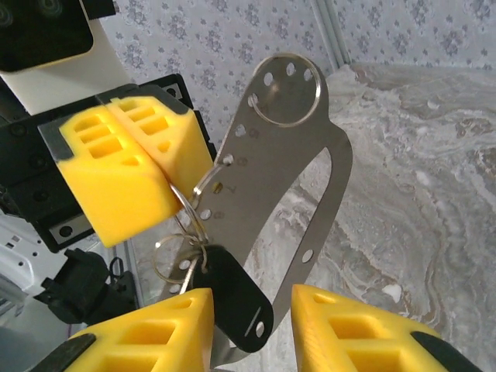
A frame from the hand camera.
In image terms, which way, left or right, should the gripper shift to go from the tag at (243, 311) over to the marble at (408, 251)?
A) right
B) left
A)
If I stand where the camera is, which way do I move my hand to go from the marble at (408, 251) to the tag at (243, 311), left or right?
A) right
B) left
B)
A robot ignoring depth compares the image sizes of the tag at (243, 311) and the marble at (408, 251). Would it underestimate or overestimate the true size of the marble at (408, 251) relative to the tag at (243, 311)?
A) overestimate
B) underestimate
B)
If the lens is focused on the tag at (243, 311), should I tell the photographer to turn the focus nearer or farther to sharpen the marble at (408, 251)?
A) farther
B) nearer
A)
